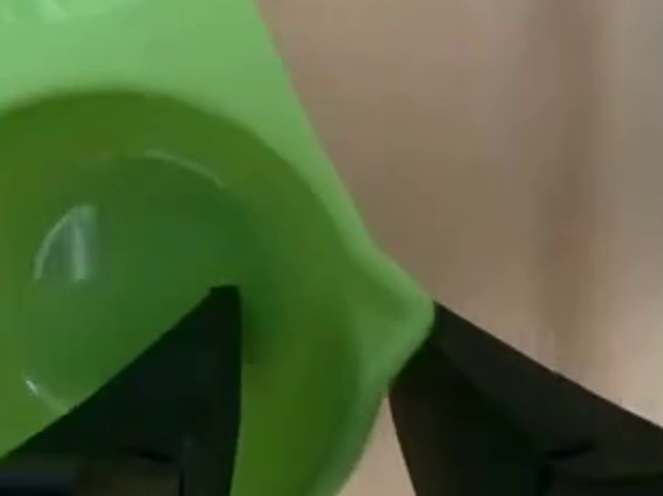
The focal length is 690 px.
pixel (453,167) observed depth ... 11.7 cm
pixel (278,399) / pixel (578,116) distance ... 6.8 cm
3D distance between pixel (359,441) and pixel (393,331) ... 1.6 cm
pixel (531,39) camera range ... 11.6 cm
camera range to pixel (393,331) ... 9.4 cm
